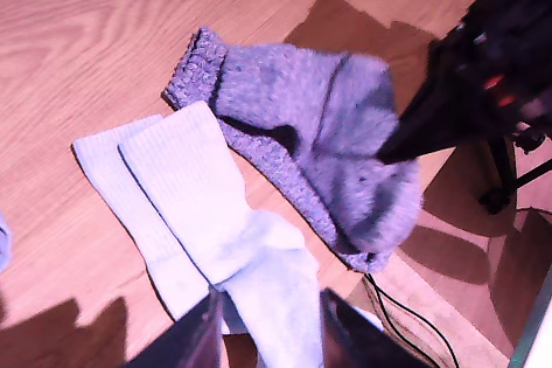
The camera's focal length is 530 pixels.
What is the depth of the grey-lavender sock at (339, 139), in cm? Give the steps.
Real size ≈ 18.1 cm
Edge pixels: (237, 47), (418, 211)
Apparent size = √((418 - 237)² + (211 - 47)²) = 244 px
Distance = focal length × real size / apparent size = 530 × 18.1 / 244 = 39.3 cm
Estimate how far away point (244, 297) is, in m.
0.30
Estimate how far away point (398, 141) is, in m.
0.36
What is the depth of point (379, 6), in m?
0.56
